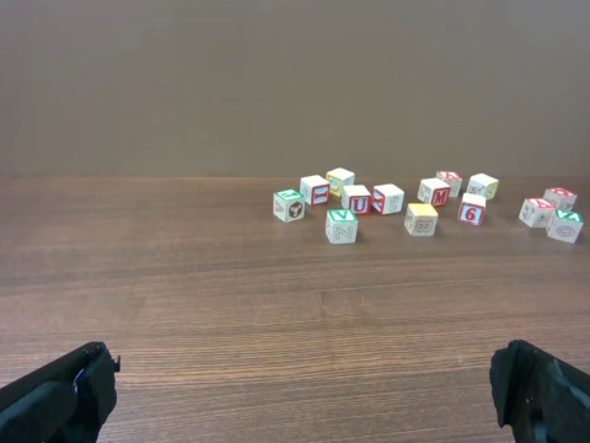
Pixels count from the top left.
**How far forward along the gripper's axis does the cube seen at (389, 196) sit relative to the gripper's fingertips (meters)? A rough figure will do.**
About 0.42 metres.

**how far sideways is the cube seen at (389, 196) from the tool tip
Answer in meters. A rough figure will do.**
Right 0.10 metres.

